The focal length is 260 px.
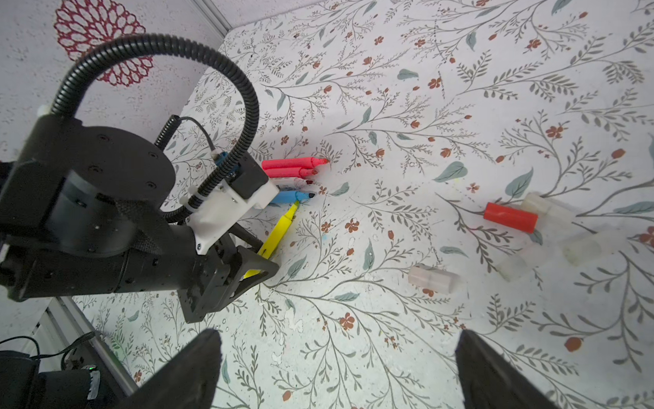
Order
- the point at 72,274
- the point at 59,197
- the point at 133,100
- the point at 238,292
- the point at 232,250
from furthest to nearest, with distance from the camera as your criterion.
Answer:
the point at 133,100, the point at 238,292, the point at 232,250, the point at 72,274, the point at 59,197

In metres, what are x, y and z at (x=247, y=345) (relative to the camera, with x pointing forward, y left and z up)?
(0.313, 0.092, -0.154)

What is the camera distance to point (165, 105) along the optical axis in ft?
2.305

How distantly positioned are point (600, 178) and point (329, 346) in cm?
28.0

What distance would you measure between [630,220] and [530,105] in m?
0.128

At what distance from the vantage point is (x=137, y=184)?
16.2 centimetres

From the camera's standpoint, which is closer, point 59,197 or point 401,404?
point 59,197

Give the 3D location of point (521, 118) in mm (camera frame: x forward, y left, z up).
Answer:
(254, -200, 82)

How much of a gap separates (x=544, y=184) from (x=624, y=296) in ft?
0.304

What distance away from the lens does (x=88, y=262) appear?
189 millimetres

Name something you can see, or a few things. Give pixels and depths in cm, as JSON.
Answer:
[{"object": "red pen cap", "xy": [511, 217], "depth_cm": 21.5}]

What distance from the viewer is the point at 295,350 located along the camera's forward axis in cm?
28.2

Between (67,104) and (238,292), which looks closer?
(67,104)

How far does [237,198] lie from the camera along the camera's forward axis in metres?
0.241

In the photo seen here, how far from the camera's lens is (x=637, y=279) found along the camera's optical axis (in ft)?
0.573

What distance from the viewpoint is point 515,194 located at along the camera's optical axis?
23.2 cm

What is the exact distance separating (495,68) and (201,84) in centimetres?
66.1

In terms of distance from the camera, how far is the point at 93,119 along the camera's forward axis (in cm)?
59.6
